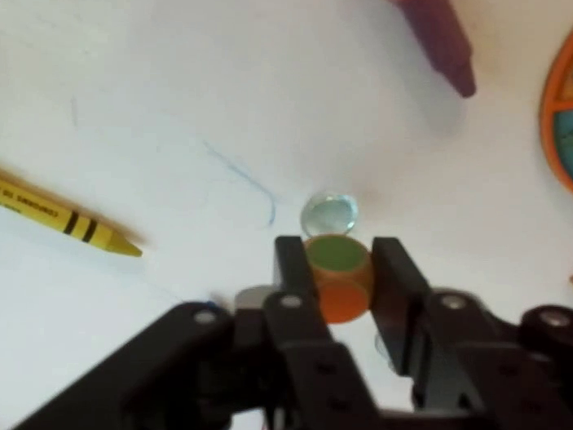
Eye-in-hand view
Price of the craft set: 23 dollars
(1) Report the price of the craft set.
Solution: The craft set costs 23 dollars.
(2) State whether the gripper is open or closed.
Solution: Mostly closed, around a small object.
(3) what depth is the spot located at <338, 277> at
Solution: 6.2 inches
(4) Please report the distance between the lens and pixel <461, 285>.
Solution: 8.9 inches
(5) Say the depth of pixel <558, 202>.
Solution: 8.0 inches
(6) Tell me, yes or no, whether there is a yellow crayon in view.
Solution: Yes, there is.
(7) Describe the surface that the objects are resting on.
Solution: The objects are on a white surface with a few faint marks on it.
